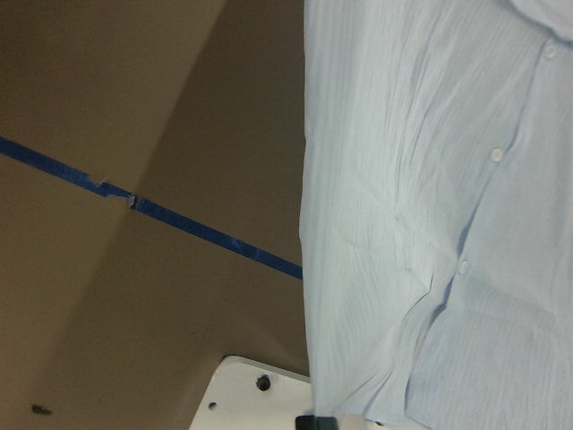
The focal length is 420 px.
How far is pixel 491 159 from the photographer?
34.6cm

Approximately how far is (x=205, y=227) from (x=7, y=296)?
13.9cm

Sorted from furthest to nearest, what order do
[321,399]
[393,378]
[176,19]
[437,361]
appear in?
[437,361] → [393,378] → [176,19] → [321,399]

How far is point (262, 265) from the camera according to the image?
332 mm

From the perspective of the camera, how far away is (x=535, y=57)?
0.35 m

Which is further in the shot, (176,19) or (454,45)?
(454,45)

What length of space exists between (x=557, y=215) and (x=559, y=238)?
0.02 m

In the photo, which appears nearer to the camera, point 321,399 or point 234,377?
point 321,399

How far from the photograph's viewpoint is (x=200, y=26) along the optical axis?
0.979ft

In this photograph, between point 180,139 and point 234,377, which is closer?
point 180,139

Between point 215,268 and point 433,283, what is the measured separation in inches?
6.78

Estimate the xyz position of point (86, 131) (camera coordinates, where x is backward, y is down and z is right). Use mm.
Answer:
(-283, -59, -136)

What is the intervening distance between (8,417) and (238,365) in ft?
0.53

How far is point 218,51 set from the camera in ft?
1.00

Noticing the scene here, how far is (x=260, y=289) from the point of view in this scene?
33.5cm

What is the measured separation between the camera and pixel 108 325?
30.0cm

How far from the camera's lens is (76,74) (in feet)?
0.91

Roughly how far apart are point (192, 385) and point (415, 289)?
18.9 cm

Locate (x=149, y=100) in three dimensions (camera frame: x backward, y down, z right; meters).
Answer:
(-0.294, -0.082, -0.097)

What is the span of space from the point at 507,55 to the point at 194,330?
1.101 ft

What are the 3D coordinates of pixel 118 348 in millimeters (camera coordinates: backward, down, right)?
(-304, 95, -123)

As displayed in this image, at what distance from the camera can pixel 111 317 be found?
301 mm

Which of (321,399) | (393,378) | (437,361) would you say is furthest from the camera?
(437,361)
